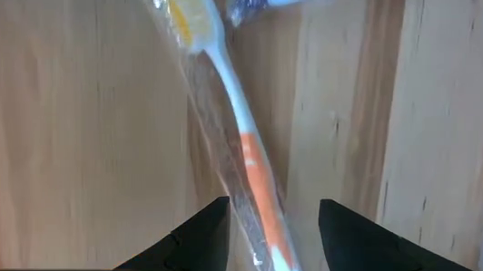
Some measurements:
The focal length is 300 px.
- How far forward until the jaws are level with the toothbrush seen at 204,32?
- 3.0 centimeters
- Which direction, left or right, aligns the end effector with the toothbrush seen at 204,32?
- Left
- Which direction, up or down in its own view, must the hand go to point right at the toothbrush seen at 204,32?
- Up
